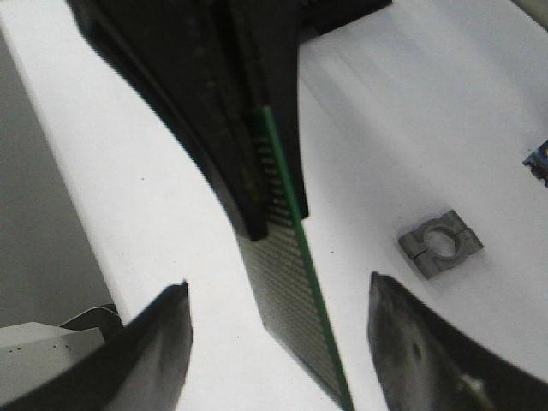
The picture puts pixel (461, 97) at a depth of 40.3 centimetres.
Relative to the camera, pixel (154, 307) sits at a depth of 9.7 centimetres.
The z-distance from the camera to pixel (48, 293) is 111.7 centimetres.
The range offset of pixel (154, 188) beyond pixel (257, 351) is 5.7 centimetres.
